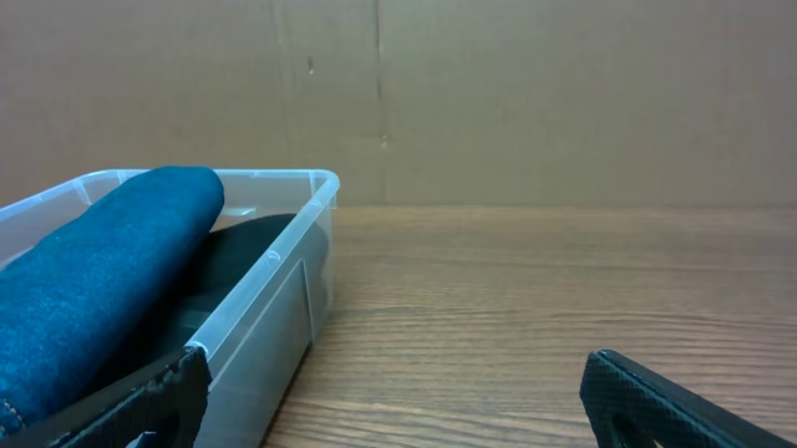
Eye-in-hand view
### How far must the arm move sideways so the gripper is aligned with the jeans at (101, 280)?
6.3 inches to the left.

### Along the gripper's pointing direction, how far is the fingertip plane from the black garment at (231, 254)?
8.5 inches from the fingertips.

### How far does the arm still need to advance before the fingertips are even with the jeans at (101, 280)?
Still 4.5 inches.

### Which way, and how far, should the hand shift sideways to be centered on the black garment at (231, 254)?
Best guess: 5.3 inches to the left.

